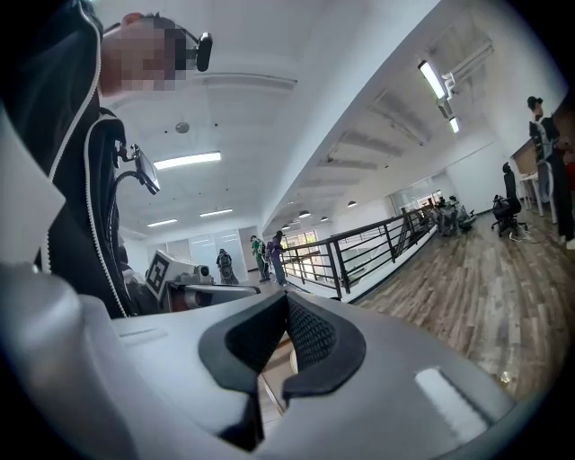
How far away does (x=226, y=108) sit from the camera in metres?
1.91

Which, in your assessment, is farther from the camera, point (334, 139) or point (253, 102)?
point (253, 102)

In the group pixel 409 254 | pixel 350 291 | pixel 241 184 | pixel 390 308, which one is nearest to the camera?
pixel 390 308

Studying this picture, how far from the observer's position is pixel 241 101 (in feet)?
6.07

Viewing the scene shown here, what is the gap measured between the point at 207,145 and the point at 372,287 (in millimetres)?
4334

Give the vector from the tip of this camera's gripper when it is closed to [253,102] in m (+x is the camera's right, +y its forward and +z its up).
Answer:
(-0.615, 1.849, 2.276)

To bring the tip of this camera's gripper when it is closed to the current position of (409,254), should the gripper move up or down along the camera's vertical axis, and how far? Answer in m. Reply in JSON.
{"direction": "down", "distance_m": 0.641}

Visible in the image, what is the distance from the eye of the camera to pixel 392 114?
2343 mm

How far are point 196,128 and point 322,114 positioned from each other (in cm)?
242.6

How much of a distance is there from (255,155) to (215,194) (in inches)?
96.97

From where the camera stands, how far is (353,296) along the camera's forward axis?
1.76 metres

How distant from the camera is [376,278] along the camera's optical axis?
2.05 meters

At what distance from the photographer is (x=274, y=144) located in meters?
2.97

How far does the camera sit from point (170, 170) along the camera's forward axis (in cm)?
281.2

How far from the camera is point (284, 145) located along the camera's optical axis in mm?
2533

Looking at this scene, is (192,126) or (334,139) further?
(192,126)

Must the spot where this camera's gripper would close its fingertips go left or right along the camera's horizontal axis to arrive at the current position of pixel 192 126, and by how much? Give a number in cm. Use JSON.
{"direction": "left", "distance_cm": 185.0}

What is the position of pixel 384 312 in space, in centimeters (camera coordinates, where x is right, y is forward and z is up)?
(110.8, 121.3, -101.2)

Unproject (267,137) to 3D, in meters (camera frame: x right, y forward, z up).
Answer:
(-0.495, 2.939, 2.085)

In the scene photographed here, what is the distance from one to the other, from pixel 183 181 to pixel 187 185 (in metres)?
0.29

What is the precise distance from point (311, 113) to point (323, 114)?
0.32 m

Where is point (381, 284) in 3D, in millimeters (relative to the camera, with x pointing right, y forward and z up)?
(1569, 1914, -1007)

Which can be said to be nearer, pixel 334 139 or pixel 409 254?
pixel 334 139

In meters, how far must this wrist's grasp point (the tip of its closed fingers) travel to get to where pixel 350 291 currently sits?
2.30

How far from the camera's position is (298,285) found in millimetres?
3087

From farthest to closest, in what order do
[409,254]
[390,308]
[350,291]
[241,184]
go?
[241,184]
[409,254]
[350,291]
[390,308]

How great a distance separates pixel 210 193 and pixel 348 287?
5199 millimetres
